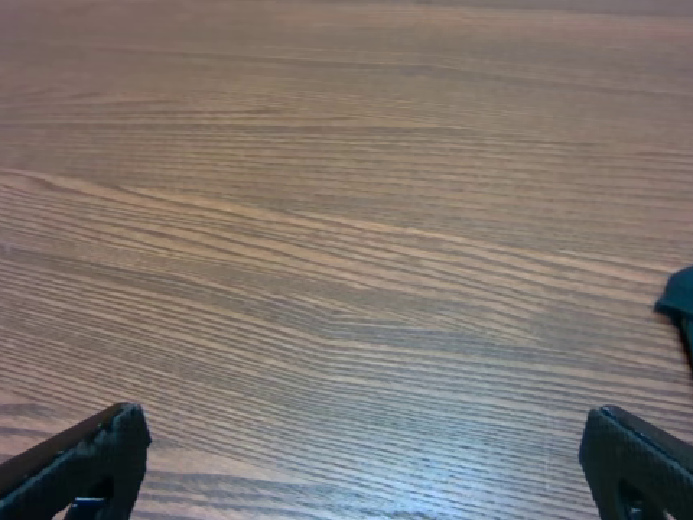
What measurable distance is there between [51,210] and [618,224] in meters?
0.396

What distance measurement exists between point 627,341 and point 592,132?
195 millimetres

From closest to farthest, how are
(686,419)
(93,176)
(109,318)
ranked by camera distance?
(686,419), (109,318), (93,176)

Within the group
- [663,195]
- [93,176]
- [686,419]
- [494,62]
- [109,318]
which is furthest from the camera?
[494,62]

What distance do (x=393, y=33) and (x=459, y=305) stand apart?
0.364 metres

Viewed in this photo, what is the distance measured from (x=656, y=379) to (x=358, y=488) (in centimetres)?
15.5

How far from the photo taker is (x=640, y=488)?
7.6cm

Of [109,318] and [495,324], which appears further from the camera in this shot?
[109,318]

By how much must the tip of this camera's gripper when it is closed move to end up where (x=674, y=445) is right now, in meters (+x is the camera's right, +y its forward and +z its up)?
(0.047, -0.025, 0.006)

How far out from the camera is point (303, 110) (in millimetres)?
413

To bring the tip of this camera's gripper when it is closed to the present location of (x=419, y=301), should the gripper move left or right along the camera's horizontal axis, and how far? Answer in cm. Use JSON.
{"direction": "right", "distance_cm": 3.9}

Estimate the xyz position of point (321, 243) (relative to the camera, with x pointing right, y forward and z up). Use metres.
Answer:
(-0.016, 0.305, 0.011)

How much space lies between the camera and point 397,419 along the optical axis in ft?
0.735

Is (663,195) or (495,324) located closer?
(495,324)

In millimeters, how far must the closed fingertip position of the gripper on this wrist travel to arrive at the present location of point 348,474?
130

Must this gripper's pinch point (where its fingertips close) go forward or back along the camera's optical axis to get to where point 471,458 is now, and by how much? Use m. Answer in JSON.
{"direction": "forward", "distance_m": 0.114}

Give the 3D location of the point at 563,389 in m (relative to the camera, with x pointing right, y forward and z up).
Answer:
(0.107, 0.226, -0.064)

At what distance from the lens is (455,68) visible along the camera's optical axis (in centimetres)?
44.5

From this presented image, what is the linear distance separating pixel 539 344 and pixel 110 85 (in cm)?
46.1

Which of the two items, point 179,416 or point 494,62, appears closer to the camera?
point 179,416

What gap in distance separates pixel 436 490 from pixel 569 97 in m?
0.348

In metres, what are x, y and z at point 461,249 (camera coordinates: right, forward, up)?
(0.072, 0.292, 0.007)

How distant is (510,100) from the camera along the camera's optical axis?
0.401 metres

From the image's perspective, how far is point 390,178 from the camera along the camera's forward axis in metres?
0.343

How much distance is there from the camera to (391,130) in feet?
1.256

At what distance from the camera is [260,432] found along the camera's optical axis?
226mm

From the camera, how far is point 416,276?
0.919 ft
